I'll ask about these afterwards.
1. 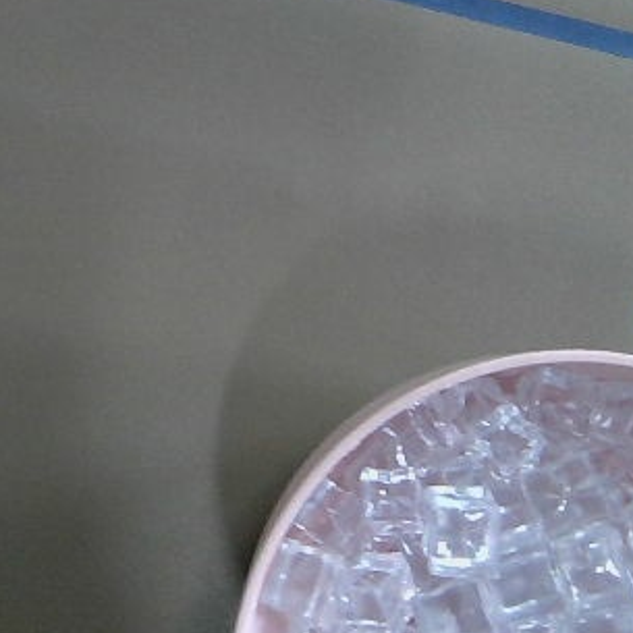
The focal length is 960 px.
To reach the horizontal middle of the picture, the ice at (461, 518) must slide left.
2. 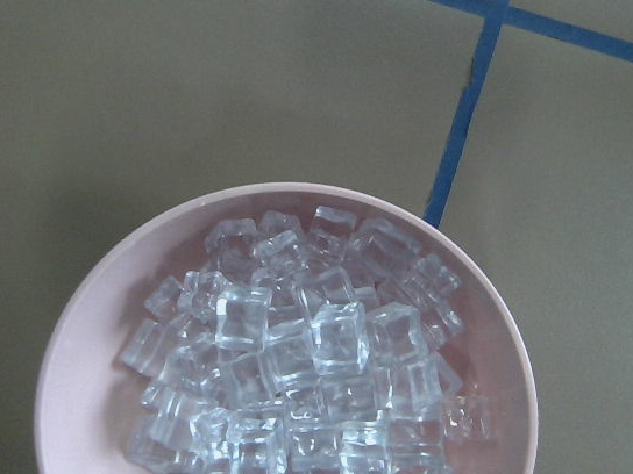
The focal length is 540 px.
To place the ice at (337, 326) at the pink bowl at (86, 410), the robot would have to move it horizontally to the left in the image.
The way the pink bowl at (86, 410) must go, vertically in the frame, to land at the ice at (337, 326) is up.
